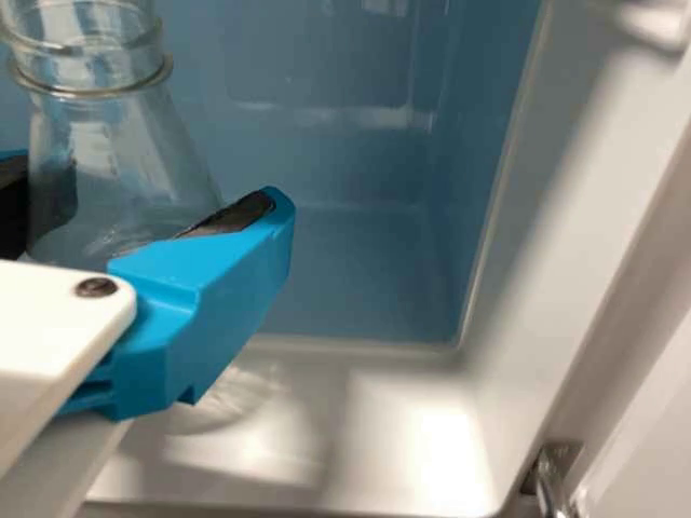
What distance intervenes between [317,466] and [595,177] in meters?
0.14

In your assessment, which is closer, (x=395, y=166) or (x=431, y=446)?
(x=431, y=446)

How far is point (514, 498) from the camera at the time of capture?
0.17m

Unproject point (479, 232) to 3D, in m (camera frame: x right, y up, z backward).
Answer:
(0.060, 0.012, -0.203)

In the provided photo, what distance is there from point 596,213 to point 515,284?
0.179 ft

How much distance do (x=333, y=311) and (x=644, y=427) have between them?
15.5 cm

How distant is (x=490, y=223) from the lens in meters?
0.19

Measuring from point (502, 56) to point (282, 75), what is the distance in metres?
0.14

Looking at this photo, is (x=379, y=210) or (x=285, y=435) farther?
(x=379, y=210)

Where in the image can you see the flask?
(103, 162)

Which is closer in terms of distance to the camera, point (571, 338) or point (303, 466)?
point (571, 338)

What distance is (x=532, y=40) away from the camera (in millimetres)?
157

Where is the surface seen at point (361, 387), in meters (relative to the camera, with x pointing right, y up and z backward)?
(0.009, -0.059, -0.217)

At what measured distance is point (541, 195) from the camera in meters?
0.15

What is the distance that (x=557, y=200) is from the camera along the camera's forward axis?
136mm

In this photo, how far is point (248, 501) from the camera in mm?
176

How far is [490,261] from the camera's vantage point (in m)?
0.19

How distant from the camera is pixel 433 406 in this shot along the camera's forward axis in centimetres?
21.1
